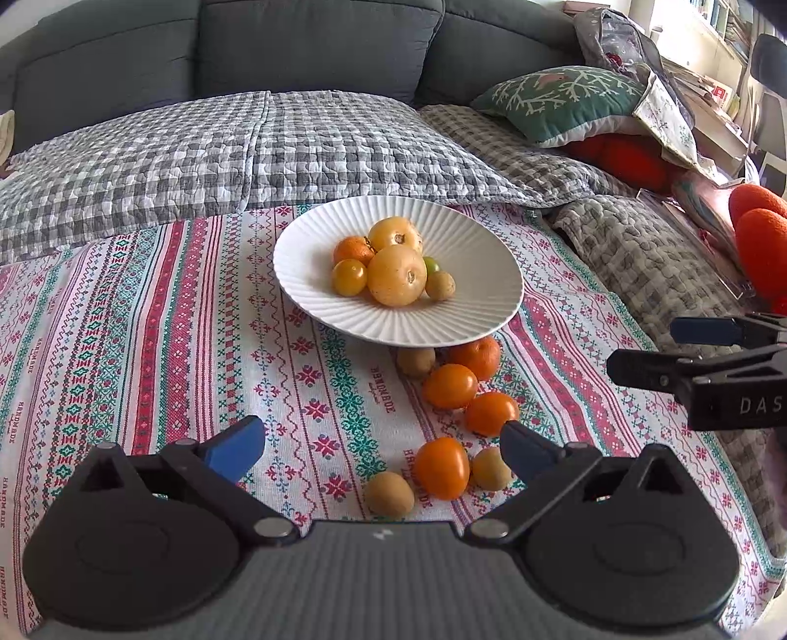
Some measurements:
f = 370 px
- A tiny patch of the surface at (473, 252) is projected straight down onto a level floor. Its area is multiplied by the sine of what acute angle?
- ~61 degrees.
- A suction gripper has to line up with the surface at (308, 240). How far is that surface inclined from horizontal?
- ~26 degrees.
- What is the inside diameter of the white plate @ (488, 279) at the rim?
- ~20 cm.
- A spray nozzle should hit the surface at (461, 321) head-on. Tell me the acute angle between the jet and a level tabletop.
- ~61 degrees.
